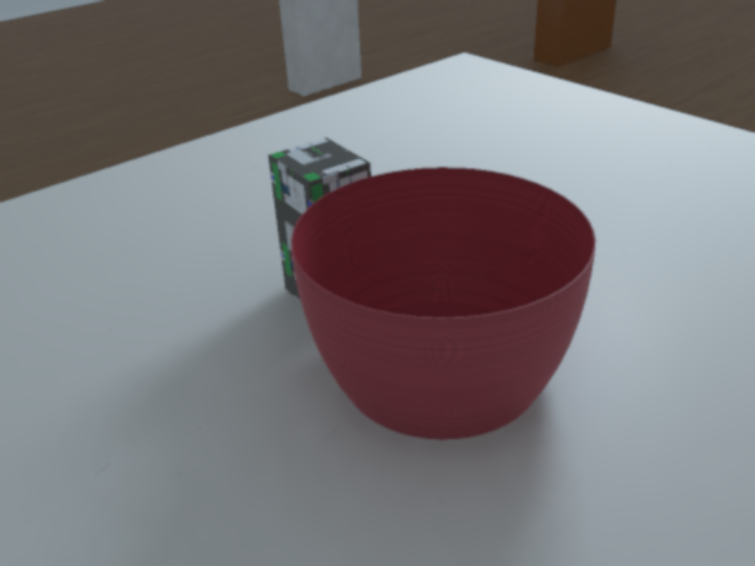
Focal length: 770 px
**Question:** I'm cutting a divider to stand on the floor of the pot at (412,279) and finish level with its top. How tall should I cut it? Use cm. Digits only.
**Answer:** 11

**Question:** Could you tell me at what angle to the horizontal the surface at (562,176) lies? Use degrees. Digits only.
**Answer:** 0

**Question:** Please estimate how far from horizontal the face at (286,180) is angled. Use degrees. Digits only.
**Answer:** 90

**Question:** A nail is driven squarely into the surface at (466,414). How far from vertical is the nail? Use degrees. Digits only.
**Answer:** 72

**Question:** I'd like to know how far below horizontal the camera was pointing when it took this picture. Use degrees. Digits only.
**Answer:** 33

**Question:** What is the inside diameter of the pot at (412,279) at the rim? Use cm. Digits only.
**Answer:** 20

